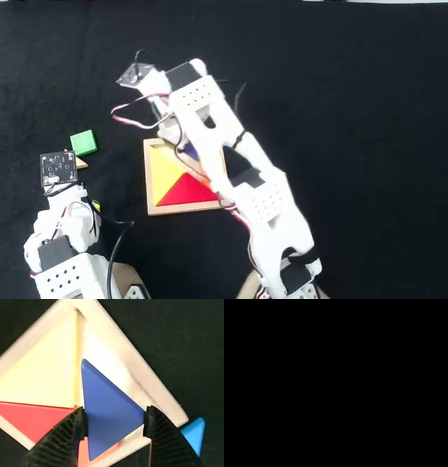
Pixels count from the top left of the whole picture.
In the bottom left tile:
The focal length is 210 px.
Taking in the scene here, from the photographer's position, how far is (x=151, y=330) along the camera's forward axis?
0.141 m

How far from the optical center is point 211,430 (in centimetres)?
17.0

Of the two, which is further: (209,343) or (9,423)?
(9,423)

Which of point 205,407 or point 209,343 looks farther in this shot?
point 205,407

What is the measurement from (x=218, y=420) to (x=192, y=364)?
5.4 cm

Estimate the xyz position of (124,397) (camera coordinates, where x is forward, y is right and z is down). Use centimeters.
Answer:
(12.1, 0.7, 0.8)

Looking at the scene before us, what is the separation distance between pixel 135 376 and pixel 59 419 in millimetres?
72

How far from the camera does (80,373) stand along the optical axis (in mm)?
158

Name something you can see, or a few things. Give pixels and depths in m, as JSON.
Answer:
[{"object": "large red triangle", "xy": [34, 418], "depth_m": 0.176}, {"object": "large yellow triangle", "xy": [44, 376], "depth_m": 0.160}, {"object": "square wooden tray", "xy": [123, 338], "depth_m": 0.142}]

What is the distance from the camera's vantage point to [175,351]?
14.6 centimetres

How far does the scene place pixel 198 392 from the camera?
0.157 meters

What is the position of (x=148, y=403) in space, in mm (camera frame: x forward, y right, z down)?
(163, 29, 16)

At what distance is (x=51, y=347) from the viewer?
0.150 meters

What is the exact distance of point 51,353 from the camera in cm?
15.1

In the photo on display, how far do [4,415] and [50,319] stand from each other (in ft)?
0.291

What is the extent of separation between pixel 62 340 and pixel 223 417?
0.135 metres

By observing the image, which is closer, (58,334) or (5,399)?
(58,334)

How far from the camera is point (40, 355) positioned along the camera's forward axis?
0.503 feet
